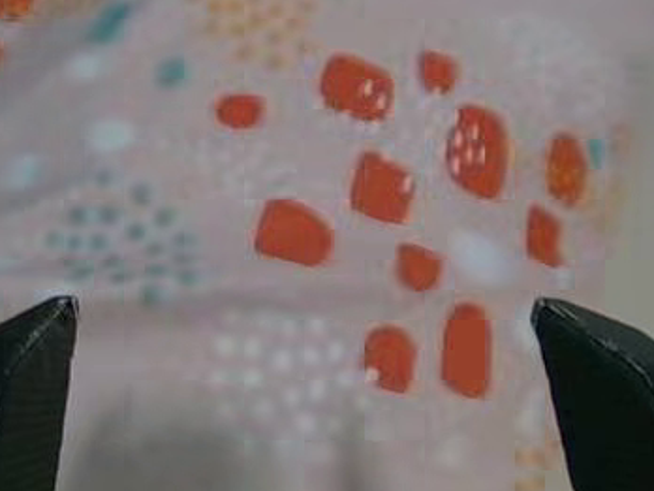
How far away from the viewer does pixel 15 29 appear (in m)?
0.369

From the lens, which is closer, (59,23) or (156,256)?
(156,256)

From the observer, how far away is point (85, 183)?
299 millimetres

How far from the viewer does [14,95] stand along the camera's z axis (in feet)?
1.096

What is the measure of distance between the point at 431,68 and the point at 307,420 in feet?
0.577

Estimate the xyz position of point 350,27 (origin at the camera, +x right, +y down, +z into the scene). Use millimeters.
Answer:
(10, -103, 359)

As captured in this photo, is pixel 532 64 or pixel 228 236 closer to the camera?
pixel 228 236

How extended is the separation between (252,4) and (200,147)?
0.286 ft

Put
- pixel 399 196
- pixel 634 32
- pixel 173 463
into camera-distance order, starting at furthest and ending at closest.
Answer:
pixel 634 32 > pixel 399 196 > pixel 173 463

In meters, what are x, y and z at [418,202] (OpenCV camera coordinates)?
(0.037, -0.018, 0.321)

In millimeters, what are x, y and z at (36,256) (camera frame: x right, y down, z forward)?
(-112, 4, 284)

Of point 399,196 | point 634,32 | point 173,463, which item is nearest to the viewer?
point 173,463

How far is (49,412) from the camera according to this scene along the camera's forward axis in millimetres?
98

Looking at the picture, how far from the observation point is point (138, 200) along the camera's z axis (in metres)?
0.296

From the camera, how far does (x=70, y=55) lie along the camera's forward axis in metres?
0.336

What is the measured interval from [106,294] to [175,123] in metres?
0.080

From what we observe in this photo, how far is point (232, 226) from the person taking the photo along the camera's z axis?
0.972 ft

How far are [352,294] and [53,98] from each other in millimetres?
156

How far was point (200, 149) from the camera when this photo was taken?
12.17 inches

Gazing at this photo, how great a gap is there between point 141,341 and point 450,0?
0.779 ft

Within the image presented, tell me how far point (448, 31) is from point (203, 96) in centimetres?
13.1

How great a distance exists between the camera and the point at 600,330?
10.4cm
